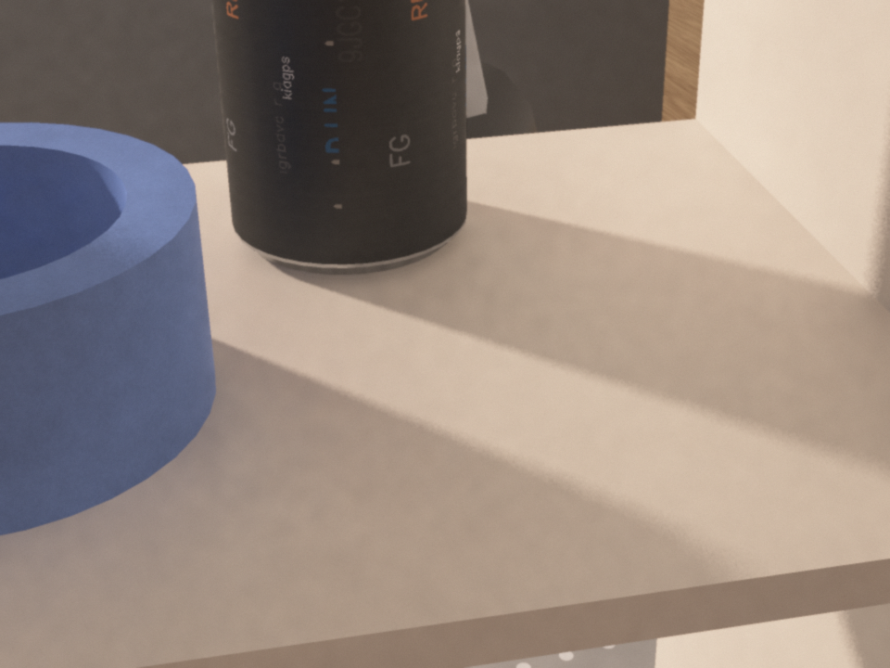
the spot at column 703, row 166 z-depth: 0.45 m
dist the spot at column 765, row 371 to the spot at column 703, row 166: 0.12 m
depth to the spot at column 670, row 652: 0.58 m
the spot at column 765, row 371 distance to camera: 0.34 m
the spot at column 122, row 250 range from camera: 0.29 m
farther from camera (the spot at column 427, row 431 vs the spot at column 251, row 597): The spot at column 427, row 431
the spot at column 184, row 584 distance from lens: 0.27 m
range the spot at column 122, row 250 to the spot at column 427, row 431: 0.08 m
